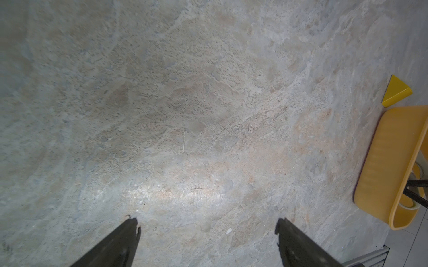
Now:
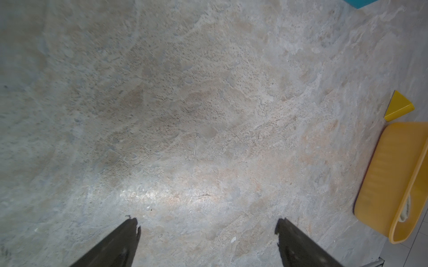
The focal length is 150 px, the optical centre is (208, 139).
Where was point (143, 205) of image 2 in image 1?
[136, 200]
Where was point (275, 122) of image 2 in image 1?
[265, 113]
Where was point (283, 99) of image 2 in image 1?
[271, 90]
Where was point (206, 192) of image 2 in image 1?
[198, 185]
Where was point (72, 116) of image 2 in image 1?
[60, 118]
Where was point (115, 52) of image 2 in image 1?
[98, 53]
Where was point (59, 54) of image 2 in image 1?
[43, 58]
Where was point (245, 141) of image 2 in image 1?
[235, 133]
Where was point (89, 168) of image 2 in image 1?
[81, 166]
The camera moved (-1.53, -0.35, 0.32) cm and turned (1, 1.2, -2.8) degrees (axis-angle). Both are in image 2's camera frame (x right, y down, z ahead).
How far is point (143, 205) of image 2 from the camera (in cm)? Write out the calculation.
Match in image 1: (136, 200)
Lens distortion: small, but non-square pixels can throw off triangulation
Depth: about 14.1 cm
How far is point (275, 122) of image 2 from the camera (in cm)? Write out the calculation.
Match in image 1: (265, 113)
Lens distortion: small
Without the rotation = (265, 113) rotated by (-1, -1.2, 2.8) degrees = (262, 119)
Disparity in x = 262 - 275 = -13 px
Pixels from centre = 262 - 208 = 54 px
Depth = (focal length * move right - pixels from centre * move ahead) / disparity = (150 * (-1.53) - 54 * 0.32) / (-13) = (-229.5 - 17.28) / (-13) = -246.78 / (-13) = 19.0 cm
